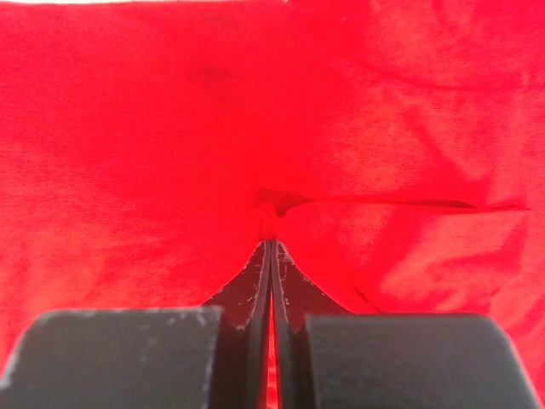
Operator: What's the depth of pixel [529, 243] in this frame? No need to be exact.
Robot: 181 mm
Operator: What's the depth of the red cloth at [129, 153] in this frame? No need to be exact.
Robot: 154 mm
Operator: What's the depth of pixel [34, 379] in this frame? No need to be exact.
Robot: 30 mm
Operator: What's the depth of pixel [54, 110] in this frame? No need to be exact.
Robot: 144 mm
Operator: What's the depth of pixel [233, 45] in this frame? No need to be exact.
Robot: 135 mm
